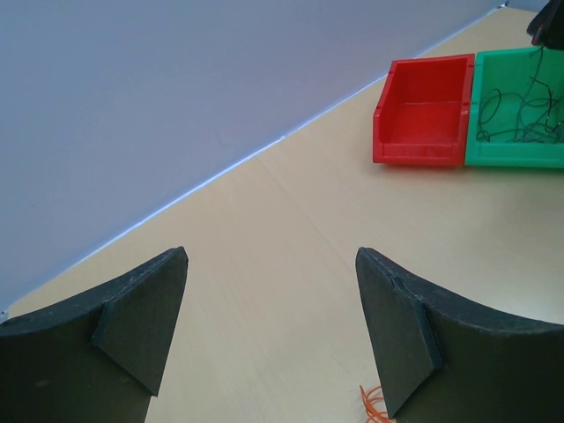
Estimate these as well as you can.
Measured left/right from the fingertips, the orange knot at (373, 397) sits 3.7 in right.
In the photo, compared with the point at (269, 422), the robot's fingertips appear higher.
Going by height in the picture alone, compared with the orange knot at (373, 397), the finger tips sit higher.
